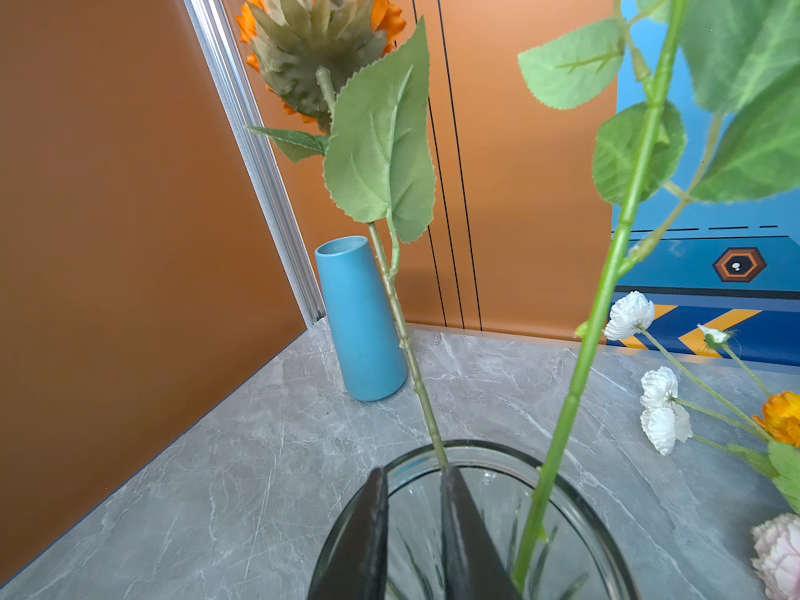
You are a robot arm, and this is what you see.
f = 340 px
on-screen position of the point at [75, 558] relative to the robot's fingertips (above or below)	below
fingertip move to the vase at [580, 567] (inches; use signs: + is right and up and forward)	2.2, -1.5, -0.1
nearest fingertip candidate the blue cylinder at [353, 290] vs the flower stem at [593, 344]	flower stem
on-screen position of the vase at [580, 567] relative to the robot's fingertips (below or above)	below
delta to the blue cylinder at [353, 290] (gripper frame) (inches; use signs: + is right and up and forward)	-2.8, -4.2, 12.6
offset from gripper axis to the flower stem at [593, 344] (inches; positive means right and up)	2.4, 0.8
